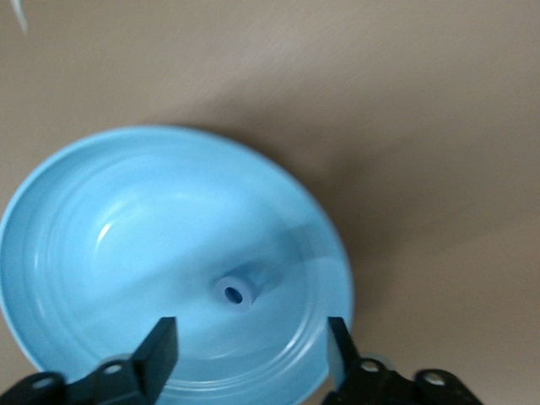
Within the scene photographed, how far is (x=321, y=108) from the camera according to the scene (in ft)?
0.563

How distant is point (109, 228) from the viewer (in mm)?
186

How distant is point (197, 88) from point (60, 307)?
0.154m

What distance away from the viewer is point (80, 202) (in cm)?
17.8

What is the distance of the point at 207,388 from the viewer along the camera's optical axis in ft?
0.706

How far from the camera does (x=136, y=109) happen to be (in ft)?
0.569

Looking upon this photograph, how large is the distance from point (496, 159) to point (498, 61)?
0.050 meters

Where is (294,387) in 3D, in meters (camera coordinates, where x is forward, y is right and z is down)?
(0.203, 0.013, 0.114)

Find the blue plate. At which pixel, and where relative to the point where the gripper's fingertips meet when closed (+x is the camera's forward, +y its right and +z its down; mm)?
(75, 211), offset (16, -99, -59)

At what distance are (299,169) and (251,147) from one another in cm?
2.9

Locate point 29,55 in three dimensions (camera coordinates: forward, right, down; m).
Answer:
(0.167, -0.125, -0.078)

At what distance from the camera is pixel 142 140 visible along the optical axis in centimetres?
15.8

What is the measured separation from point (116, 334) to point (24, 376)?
8.9cm

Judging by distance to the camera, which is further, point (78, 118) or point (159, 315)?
point (159, 315)

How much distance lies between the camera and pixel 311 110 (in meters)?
0.172

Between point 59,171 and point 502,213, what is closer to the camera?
point 59,171

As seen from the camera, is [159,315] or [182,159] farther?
[159,315]

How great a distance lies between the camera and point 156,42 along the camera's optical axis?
164mm
